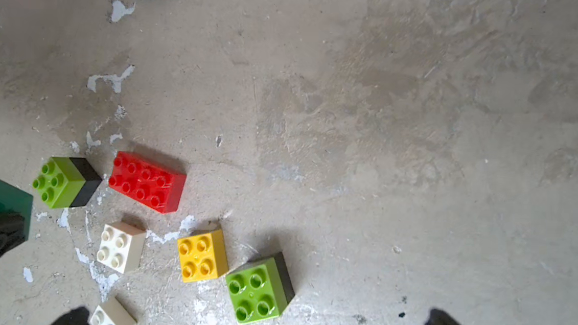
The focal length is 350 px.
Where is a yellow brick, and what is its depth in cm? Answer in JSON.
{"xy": [200, 249], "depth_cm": 26.5}
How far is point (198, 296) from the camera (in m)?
0.287
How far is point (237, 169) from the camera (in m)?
0.284
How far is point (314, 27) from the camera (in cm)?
27.0
